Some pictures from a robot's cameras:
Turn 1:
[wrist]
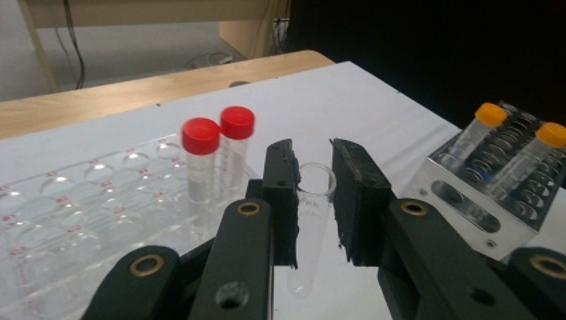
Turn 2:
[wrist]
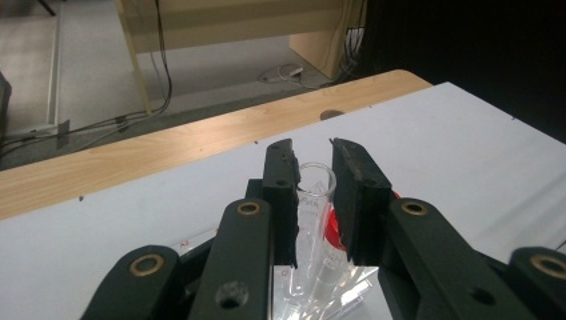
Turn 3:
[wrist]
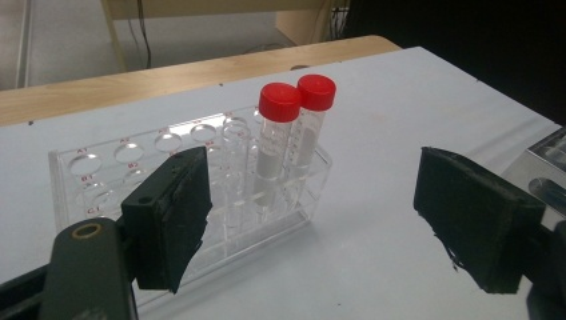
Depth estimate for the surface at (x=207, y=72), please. 16.8 inches.
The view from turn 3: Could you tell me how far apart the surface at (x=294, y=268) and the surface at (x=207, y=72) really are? 12.6 inches.
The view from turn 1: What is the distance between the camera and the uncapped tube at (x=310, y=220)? 4.0 inches.
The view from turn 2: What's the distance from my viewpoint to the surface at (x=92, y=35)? 89.5 inches.
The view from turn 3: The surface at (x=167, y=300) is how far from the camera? 7.4 inches.
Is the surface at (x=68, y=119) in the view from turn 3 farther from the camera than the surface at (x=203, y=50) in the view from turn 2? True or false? False.
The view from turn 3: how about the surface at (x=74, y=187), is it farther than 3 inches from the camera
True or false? True.
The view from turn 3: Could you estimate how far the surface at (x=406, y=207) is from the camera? 10.6 inches.
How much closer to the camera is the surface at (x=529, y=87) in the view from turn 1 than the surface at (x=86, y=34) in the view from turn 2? 59.3 inches.
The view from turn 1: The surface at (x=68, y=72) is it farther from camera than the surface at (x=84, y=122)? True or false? True.
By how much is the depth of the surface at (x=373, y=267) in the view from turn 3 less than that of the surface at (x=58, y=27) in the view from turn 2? 83.4 inches.
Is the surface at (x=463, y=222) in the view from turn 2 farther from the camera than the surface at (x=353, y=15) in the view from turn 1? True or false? False.
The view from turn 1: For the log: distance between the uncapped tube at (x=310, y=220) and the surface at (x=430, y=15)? 41.8 inches.
